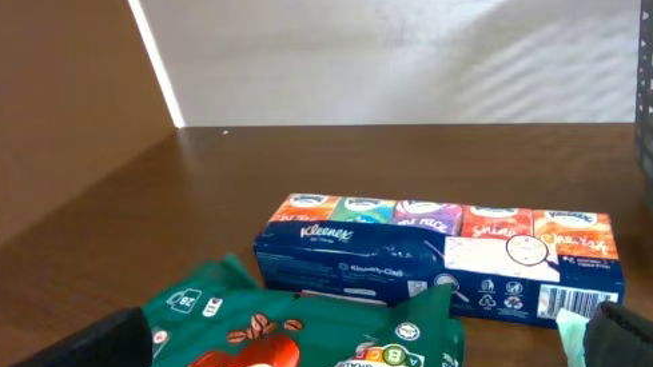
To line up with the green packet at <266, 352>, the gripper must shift left.
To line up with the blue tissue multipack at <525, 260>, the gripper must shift right.
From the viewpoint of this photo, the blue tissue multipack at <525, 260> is 29 centimetres away.
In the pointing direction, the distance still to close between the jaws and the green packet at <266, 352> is 9 centimetres.
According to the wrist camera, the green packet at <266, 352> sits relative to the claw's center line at 11 centimetres down.
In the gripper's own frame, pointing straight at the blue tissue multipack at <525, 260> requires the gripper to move down.
